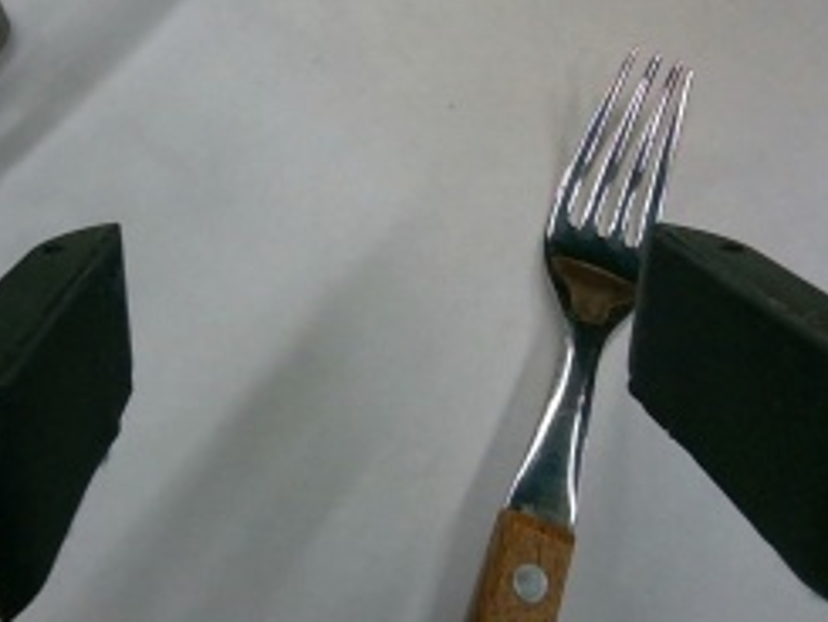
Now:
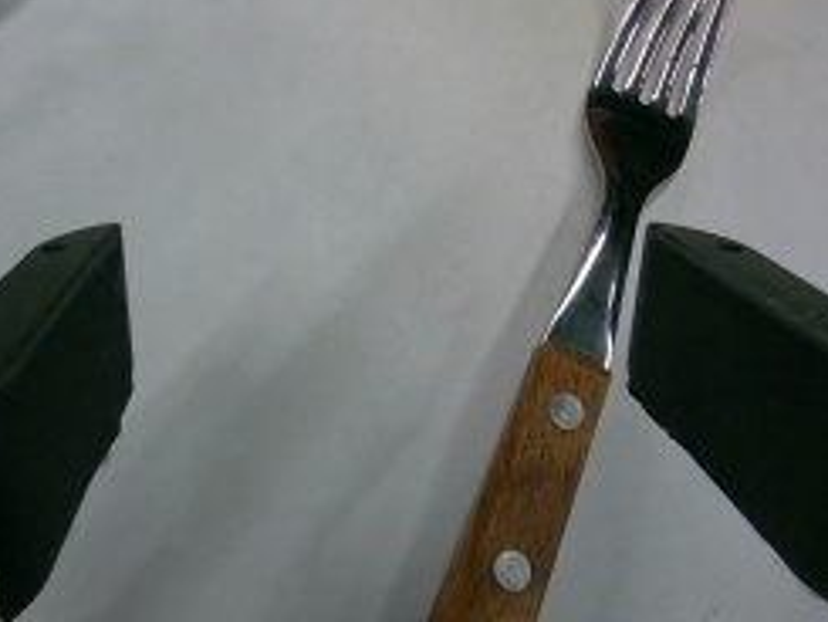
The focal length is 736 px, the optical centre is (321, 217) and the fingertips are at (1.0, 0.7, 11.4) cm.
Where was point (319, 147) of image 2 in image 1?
[282, 308]
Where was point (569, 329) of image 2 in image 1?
[531, 491]
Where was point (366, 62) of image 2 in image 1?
[326, 216]
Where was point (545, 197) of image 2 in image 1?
[507, 343]
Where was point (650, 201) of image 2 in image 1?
[610, 343]
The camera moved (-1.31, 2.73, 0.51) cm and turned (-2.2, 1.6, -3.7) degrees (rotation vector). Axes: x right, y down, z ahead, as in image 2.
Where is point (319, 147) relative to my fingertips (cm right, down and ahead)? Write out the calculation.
Same point in image 1: (282, 308)
Lens distortion: small
Corrected for the turn = (282, 308) rotated by (2.2, -1.6, 3.7) degrees = (257, 276)
Disparity in y = 276 - 147 = 129 px
Pixels from centre = 276 - 217 = 59 px
Depth = (focal length * move down - pixels from centre * move ahead) / disparity = (736 * 2.73 - 59 * 0.51) / 129 = (2009.28 - 30.09) / 129 = 1979.19 / 129 = 15.3 cm
Right of the camera = (x - centre x) * depth / focal length = (319 - 321) * 15.3 / 736 = 0.0 cm
Down from the camera = (y - centre y) * depth / focal length = (147 - 217) * 15.3 / 736 = -1.5 cm
Offset = (right, down, depth) - fingertips = (0.0, -1.5, 15.3) - (1.0, 0.7, 11.4) = (-1.0, -2.2, 3.9) cm
Is that point where the fingertips would close? no
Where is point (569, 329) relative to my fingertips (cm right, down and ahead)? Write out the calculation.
Same point in image 1: (531, 491)
Lens distortion: small
Corrected for the turn = (531, 491) rotated by (2.2, -1.6, 3.7) degrees = (489, 469)
Disparity in y = 469 - 329 = 140 px
Pixels from centre = 469 - 217 = 252 px
Depth = (focal length * move down - pixels from centre * move ahead) / disparity = (736 * 2.73 - 252 * 0.51) / 140 = (2009.28 - 128.52) / 140 = 1880.76 / 140 = 13.4 cm
Right of the camera = (x - centre x) * depth / focal length = (569 - 321) * 13.4 / 736 = 4.5 cm
Down from the camera = (y - centre y) * depth / focal length = (329 - 217) * 13.4 / 736 = 2.0 cm
Offset = (right, down, depth) - fingertips = (4.5, 2.0, 13.4) - (1.0, 0.7, 11.4) = (3.5, 1.3, 2.0) cm
Is that point where the fingertips would close? no
